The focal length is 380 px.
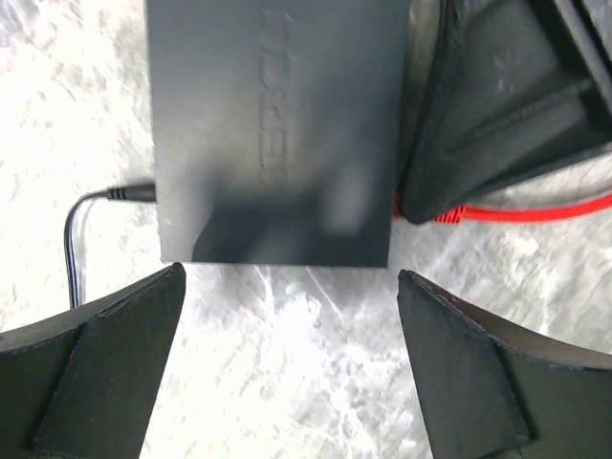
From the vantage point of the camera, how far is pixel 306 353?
202mm

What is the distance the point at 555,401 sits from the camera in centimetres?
5.5

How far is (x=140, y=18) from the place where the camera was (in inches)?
6.38

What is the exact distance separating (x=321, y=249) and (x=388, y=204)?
0.110 feet

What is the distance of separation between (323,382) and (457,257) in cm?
9.8

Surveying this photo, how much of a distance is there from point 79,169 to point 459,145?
6.69 inches

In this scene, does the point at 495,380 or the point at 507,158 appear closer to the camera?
the point at 495,380

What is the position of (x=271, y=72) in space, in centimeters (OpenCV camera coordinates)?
(-1.3, -6.2, 14.5)

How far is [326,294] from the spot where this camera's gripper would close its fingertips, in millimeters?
49

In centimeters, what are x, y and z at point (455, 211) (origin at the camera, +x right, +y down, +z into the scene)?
(7.0, -0.9, 17.2)

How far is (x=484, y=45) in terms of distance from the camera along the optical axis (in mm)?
121

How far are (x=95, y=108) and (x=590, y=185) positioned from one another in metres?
0.24

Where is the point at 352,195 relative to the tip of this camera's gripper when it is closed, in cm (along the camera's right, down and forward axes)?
(2.5, -3.2, 0.3)

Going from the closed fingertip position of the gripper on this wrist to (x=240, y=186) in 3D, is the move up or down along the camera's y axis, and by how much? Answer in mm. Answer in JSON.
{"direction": "up", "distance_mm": 36}

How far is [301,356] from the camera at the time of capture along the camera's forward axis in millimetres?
202

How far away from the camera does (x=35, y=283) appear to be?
0.19 meters

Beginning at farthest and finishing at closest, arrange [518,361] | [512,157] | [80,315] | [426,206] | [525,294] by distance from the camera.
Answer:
[525,294] → [426,206] → [512,157] → [80,315] → [518,361]

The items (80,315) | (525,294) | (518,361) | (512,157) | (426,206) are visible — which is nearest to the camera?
(518,361)

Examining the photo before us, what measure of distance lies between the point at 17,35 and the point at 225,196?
119 mm

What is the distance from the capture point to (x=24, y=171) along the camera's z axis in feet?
0.58

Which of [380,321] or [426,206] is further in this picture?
[380,321]

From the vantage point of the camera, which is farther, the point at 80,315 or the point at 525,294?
the point at 525,294

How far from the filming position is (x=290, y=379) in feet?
0.67

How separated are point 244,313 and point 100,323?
109 millimetres

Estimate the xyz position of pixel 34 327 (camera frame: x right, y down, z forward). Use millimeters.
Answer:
(-62, 22, 85)

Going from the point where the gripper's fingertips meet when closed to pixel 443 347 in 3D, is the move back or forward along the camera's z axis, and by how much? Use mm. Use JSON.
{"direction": "back", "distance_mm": 50}

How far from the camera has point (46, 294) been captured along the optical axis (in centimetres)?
19.2
